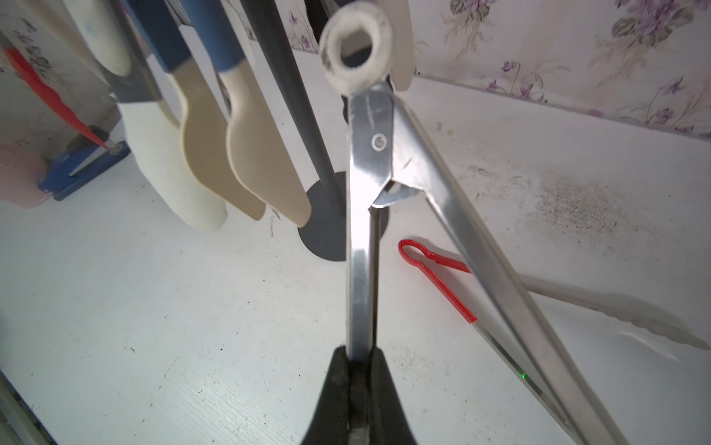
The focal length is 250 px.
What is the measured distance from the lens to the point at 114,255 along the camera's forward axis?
0.408m

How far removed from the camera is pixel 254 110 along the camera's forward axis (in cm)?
12.3

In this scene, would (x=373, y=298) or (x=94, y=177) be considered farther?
(x=94, y=177)

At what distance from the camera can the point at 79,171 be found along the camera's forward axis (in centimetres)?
47.6

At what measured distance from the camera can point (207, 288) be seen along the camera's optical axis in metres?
0.363

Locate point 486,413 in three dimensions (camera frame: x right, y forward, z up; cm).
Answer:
(13.5, 26.3, -18.9)

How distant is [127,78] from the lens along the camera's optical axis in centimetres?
11.0

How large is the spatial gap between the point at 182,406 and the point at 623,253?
1.873 feet

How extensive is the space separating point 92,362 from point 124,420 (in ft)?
0.321

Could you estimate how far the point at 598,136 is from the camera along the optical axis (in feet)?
1.231

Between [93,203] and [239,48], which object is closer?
[239,48]

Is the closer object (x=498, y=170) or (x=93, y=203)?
(x=498, y=170)

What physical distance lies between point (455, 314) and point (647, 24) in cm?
44.0

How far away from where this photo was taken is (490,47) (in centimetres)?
43.2

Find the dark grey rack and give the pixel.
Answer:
(292, 96)

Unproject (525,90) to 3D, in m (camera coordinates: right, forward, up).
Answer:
(0.304, 0.454, 0.221)

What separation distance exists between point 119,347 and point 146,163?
0.359 meters

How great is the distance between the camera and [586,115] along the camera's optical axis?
394 millimetres
